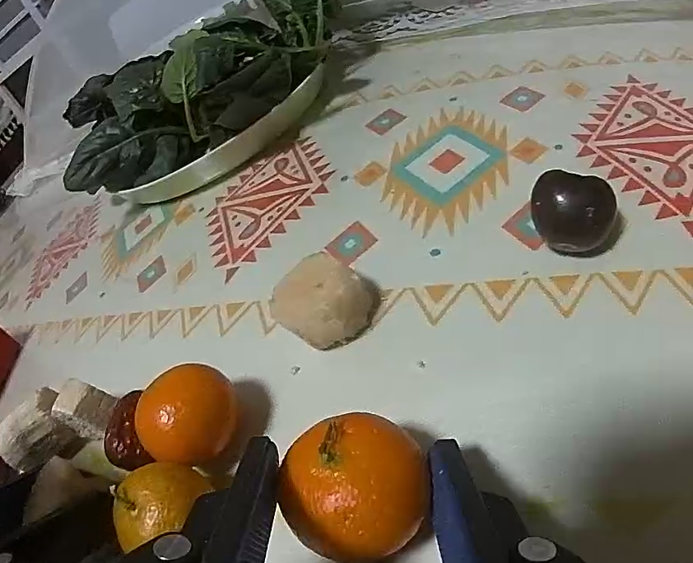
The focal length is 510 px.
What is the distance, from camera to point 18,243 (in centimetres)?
39.4

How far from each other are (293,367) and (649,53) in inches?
9.46

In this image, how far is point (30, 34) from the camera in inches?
46.62

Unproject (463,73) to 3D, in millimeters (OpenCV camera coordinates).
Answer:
(65, -117, 260)

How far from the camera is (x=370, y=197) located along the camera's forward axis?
21.6 centimetres

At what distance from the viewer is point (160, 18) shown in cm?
46.0

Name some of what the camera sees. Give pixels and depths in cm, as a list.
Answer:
- round mandarin (354,487): 9.9 cm
- metal plate (233,156): 27.1 cm
- smooth dark plum (574,211): 14.2 cm

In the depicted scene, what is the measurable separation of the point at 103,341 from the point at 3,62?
1627mm

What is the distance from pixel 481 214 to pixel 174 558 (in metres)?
0.15

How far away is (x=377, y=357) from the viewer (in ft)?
0.52

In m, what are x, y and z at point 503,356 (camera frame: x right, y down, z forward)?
(0.046, 0.021, 0.141)

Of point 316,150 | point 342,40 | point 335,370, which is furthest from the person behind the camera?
point 342,40

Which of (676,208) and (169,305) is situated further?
(169,305)

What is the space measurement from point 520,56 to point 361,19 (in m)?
0.12

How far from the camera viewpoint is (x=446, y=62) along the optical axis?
277 millimetres

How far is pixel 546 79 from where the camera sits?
228 mm

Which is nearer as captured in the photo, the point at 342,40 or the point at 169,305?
the point at 169,305

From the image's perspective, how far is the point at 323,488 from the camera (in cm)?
10.0
